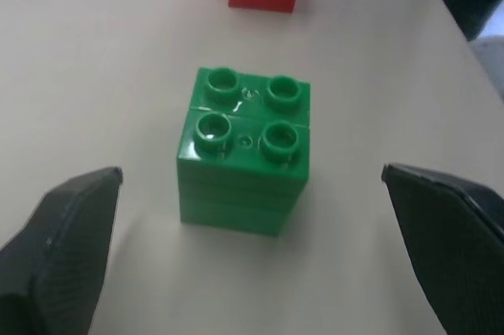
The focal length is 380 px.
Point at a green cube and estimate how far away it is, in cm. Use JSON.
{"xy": [245, 150], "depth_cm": 9.0}
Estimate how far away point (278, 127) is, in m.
0.090
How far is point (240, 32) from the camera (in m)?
0.159
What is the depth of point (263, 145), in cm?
8.7
